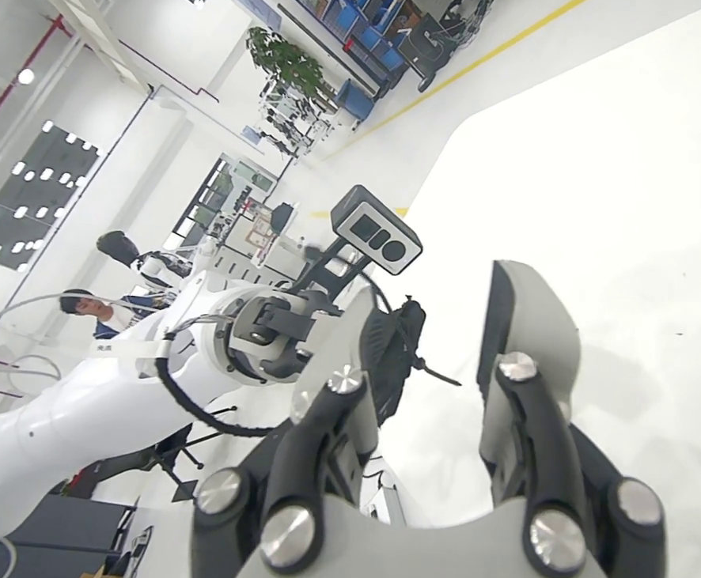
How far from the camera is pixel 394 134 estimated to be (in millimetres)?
3774

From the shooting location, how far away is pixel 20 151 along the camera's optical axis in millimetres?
5872

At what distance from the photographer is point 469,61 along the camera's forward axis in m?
2.925

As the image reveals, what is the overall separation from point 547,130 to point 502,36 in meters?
2.951

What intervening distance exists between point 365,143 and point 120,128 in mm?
3879

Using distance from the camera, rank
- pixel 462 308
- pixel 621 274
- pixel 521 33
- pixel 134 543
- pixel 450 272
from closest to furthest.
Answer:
pixel 621 274 < pixel 462 308 < pixel 450 272 < pixel 521 33 < pixel 134 543

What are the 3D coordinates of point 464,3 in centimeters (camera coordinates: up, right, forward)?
(287.7, 115.9, 336.6)

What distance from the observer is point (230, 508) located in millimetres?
73

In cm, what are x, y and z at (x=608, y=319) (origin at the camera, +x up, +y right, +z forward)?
(-2.5, 20.9, 24.8)

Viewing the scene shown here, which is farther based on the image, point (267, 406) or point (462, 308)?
point (267, 406)

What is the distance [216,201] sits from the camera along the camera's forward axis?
6.010m

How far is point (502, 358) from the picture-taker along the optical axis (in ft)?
0.279

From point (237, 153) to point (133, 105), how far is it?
4.864 feet

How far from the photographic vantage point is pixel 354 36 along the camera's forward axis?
4223mm

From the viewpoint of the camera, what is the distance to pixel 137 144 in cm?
610.1

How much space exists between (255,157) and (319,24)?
250.0cm

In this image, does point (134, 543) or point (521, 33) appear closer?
point (521, 33)

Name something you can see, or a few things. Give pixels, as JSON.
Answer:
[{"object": "black zip tie", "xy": [443, 375]}]
